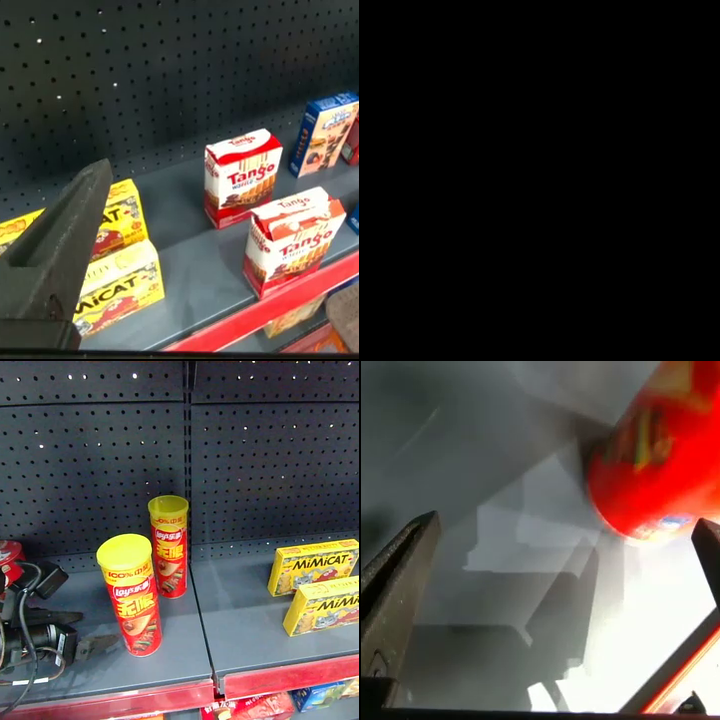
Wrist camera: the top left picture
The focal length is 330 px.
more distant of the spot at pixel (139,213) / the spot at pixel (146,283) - The spot at pixel (139,213).
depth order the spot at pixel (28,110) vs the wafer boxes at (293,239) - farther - The spot at pixel (28,110).
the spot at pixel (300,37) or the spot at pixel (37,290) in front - The spot at pixel (37,290).
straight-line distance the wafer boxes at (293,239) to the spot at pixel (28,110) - 36.5 cm.
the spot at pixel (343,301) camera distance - 47.5 cm.
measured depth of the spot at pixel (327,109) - 45.5 cm.
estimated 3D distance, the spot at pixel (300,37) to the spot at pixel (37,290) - 55.6 cm.
